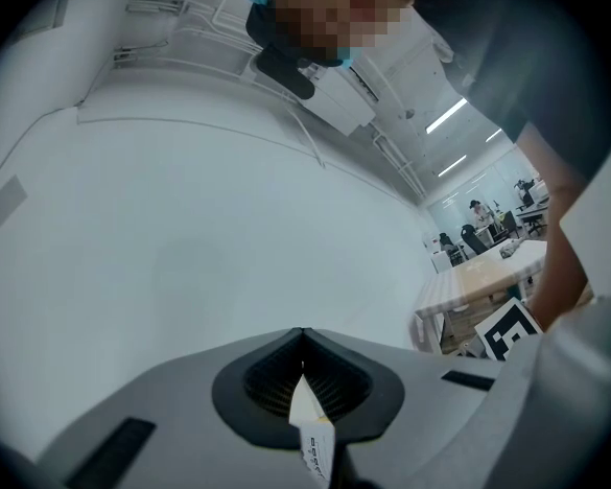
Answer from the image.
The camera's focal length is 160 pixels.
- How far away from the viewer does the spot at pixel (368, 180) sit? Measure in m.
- 2.001 m
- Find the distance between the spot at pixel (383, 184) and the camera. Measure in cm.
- 266.0 cm
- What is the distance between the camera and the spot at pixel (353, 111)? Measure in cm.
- 158.9 cm
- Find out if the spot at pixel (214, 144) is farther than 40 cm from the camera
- Yes
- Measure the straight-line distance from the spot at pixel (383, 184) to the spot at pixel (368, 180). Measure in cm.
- 91.4 cm
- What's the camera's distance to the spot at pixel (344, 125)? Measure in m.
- 1.757 m
